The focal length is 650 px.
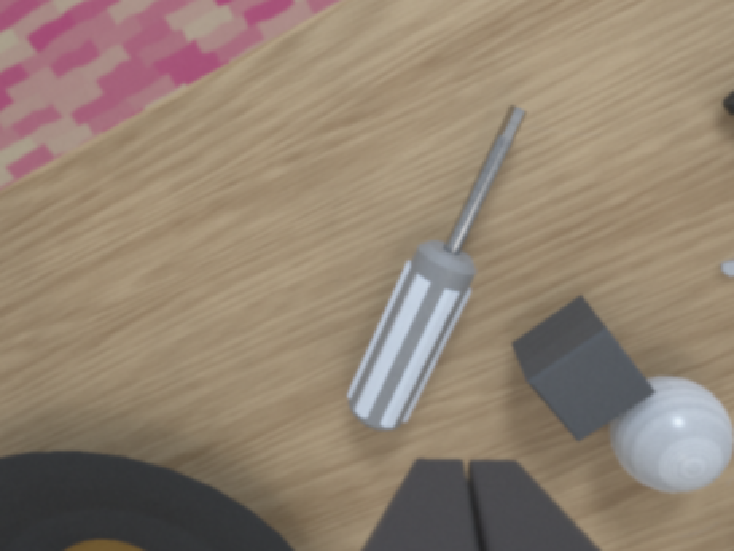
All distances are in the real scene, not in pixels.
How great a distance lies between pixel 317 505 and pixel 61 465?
106mm

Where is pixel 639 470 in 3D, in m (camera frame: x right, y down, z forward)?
(0.099, 0.071, 0.234)

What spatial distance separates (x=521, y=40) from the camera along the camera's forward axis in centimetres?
21.7

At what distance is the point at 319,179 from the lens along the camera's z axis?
0.235m

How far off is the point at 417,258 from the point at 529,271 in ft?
0.155

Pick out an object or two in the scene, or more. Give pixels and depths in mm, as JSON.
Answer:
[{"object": "ball", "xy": [674, 437], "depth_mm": 224}, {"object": "screwdriver", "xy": [424, 306], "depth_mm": 226}, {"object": "plate", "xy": [56, 504], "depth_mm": 281}, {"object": "block", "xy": [580, 370], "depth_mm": 223}]

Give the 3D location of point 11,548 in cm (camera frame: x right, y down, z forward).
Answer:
(-16.0, 12.3, 29.4)

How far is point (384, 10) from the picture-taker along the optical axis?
0.706ft

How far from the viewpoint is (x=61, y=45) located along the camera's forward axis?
1.111 meters

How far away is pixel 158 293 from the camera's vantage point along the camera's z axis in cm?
25.3

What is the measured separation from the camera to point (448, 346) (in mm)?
257

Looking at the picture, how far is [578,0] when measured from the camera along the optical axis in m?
0.212

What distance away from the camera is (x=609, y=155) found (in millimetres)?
229
